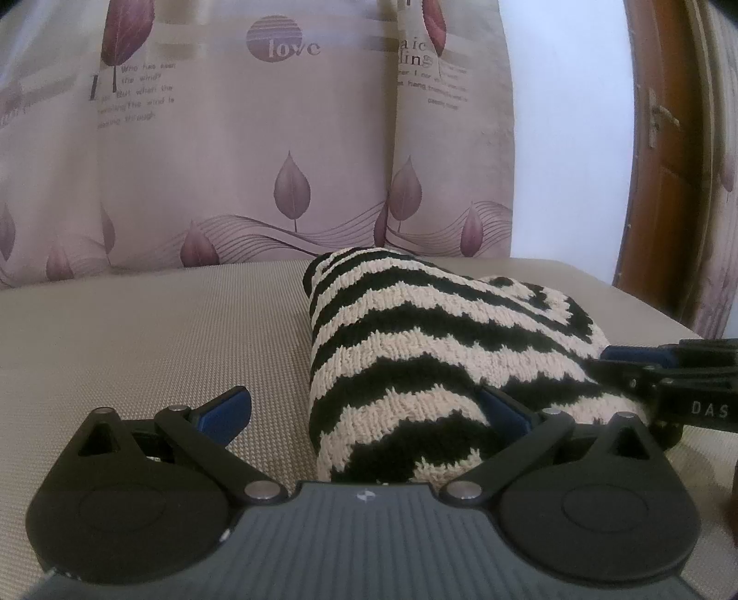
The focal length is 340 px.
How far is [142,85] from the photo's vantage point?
27.4cm

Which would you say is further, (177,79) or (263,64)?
(263,64)

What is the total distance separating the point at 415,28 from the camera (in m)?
0.34

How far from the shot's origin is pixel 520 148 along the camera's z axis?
1.717 feet

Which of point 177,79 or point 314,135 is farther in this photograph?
point 314,135

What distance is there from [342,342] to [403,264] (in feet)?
0.23

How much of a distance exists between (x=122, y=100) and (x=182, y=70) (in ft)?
0.28

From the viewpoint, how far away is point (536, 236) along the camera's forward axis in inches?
23.99

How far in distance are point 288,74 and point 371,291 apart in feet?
1.23

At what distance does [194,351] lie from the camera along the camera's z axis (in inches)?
10.00

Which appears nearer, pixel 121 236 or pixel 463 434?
pixel 463 434

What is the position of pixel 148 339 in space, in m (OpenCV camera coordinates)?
(-0.202, 0.033, 0.263)

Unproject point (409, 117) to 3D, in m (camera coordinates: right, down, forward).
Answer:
(0.054, -0.249, 0.408)

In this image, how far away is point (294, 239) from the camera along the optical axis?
1.578ft

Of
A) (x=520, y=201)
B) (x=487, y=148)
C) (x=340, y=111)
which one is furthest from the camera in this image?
(x=520, y=201)

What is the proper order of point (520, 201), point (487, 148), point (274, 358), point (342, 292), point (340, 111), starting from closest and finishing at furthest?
point (342, 292), point (274, 358), point (340, 111), point (487, 148), point (520, 201)

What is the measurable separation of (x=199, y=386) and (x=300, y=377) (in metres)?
0.07

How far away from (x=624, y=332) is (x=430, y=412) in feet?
1.18

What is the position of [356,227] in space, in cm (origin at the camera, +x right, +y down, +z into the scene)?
(-2.0, -11.3, 49.9)

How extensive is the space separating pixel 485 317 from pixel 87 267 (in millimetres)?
526

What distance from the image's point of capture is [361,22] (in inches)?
14.30

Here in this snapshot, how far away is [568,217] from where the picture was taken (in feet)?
2.02

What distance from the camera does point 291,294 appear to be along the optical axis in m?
0.38
